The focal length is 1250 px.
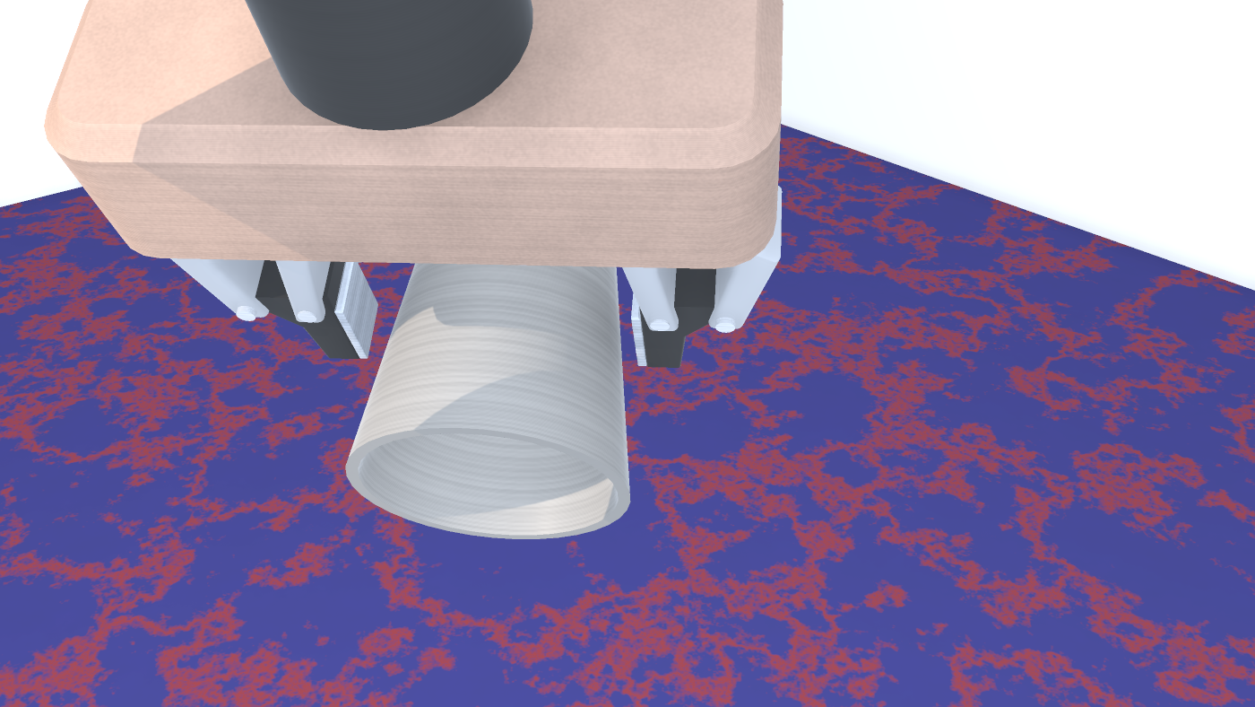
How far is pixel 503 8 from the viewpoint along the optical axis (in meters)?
0.205

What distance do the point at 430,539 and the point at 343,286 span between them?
5.821ft

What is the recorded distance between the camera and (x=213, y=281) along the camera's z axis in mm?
287

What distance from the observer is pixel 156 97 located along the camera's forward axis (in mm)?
224

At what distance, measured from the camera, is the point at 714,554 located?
2.003 metres

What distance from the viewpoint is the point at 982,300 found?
9.108 ft

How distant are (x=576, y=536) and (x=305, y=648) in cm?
46.4

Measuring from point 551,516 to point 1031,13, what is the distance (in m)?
2.992

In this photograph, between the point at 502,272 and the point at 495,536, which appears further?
the point at 495,536

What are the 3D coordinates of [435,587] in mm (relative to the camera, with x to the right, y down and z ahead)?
(-296, 360, 1930)

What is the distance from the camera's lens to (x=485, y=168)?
0.217m

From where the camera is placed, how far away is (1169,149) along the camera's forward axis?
9.419 feet

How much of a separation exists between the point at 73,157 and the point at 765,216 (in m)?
0.126

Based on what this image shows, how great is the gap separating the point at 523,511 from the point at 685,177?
145 mm

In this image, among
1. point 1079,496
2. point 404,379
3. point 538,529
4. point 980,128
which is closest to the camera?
point 404,379

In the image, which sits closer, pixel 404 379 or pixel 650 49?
pixel 650 49

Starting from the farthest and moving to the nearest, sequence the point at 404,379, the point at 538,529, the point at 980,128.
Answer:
the point at 980,128 > the point at 538,529 > the point at 404,379

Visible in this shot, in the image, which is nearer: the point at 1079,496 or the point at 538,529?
the point at 538,529

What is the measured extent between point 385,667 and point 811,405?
98.9 centimetres

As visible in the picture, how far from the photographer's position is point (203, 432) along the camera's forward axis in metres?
2.296

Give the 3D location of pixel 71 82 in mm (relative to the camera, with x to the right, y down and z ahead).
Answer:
(-101, -49, 228)

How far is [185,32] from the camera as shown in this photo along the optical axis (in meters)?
0.231

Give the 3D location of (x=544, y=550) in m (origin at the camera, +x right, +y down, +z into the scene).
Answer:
(-0.133, 0.316, 2.010)
